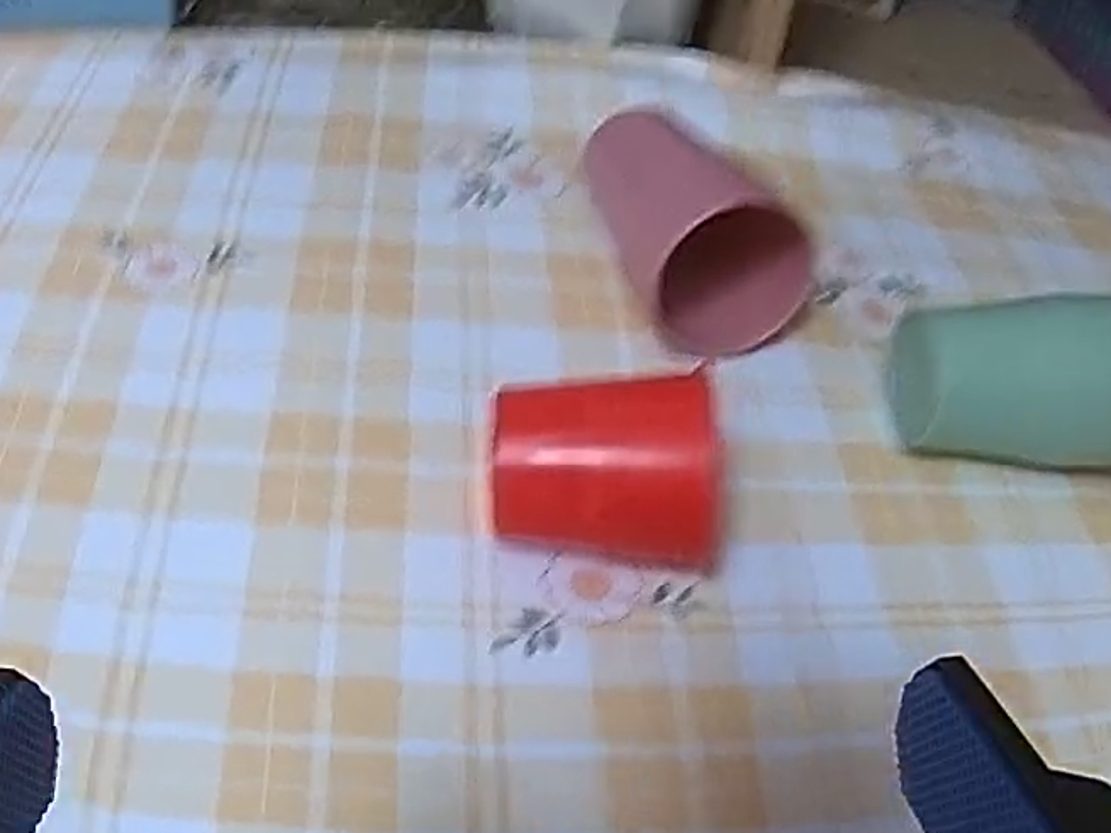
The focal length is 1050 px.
If a hand at the photo's centre reaches for the green cup near (1030, 377), does it go right or left?
Answer: Right
If a crop box centered on the green cup near (1030, 377) were slid until it was centered on the red cup near (606, 470), would it slide right or left?
Answer: Left
